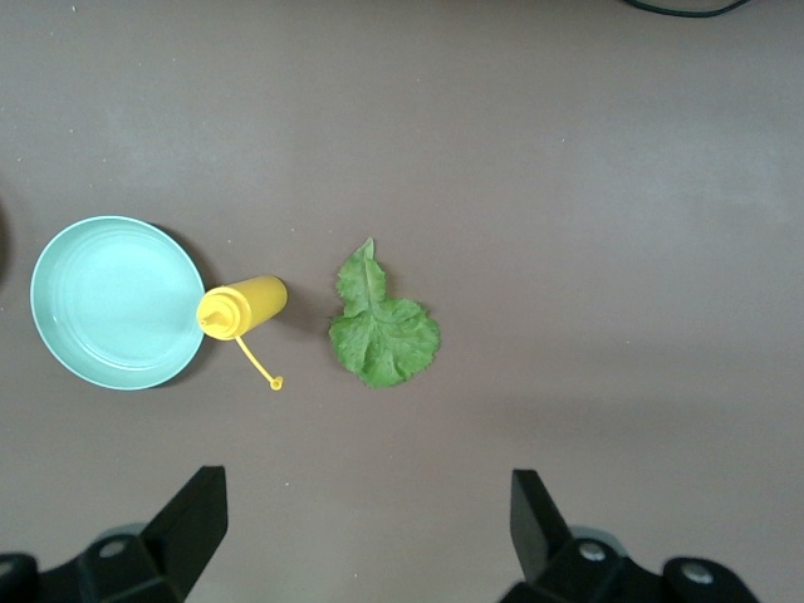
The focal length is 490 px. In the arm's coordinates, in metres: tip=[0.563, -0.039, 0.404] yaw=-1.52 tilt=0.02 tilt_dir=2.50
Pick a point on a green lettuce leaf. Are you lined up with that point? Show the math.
Green lettuce leaf: at (383, 329)
Going straight down, the gripper lands at: (396, 311)
Offset right in the image: about -0.015 m
Offset up in the image: about -0.022 m
Image right, in the arm's axes = (cos(yaw), sin(yaw)) = (cos(-1.52), sin(-1.52)) = (0.051, -0.999)
Image up, in the arm's axes = (-sin(yaw), cos(yaw)) = (0.999, 0.051)
Move = offset right * image right + offset up * image up = -0.015 * (0.051, -0.999) + (-0.022) * (0.999, 0.051) = (-0.023, 0.014) m
New position = tip + move = (0.563, -0.039) + (-0.023, 0.014) = (0.540, -0.025) m
Length of the move = sqrt((-0.023)^2 + 0.014^2) = 0.027 m
Lined up (within 0.02 m)? 0.027 >= 0.02, so no
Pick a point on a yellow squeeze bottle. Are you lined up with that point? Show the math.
Yellow squeeze bottle: at (245, 308)
Going straight down, the gripper lands at: (396, 311)
Offset right in the image: about -0.130 m
Offset up in the image: about 0.022 m
Image right, in the arm's axes = (cos(yaw), sin(yaw)) = (cos(-1.52), sin(-1.52)) = (0.051, -0.999)
Image up, in the arm's axes = (-sin(yaw), cos(yaw)) = (0.999, 0.051)
Move = offset right * image right + offset up * image up = -0.130 * (0.051, -0.999) + 0.022 * (0.999, 0.051) = (0.015, 0.131) m
New position = tip + move = (0.563, -0.039) + (0.015, 0.131) = (0.578, 0.092) m
Length of the move = sqrt(0.015^2 + 0.131^2) = 0.132 m
Lined up (within 0.02 m)? 0.132 >= 0.02, so no
